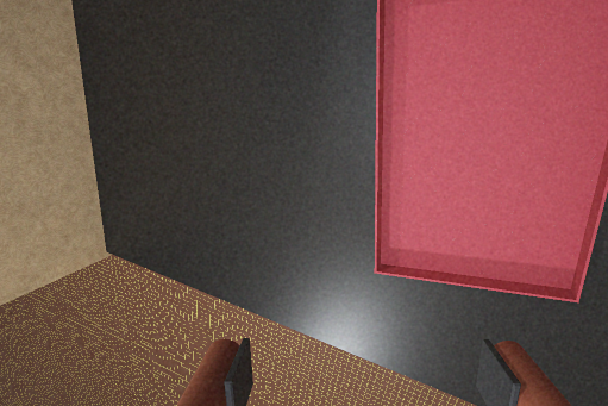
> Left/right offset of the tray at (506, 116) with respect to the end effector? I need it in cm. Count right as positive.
13.8
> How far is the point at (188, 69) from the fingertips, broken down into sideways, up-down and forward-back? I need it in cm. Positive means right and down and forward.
(-17.9, -13.5, 33.4)
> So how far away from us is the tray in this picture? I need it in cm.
29.3
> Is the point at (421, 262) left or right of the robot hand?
right
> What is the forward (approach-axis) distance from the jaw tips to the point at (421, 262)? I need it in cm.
25.0
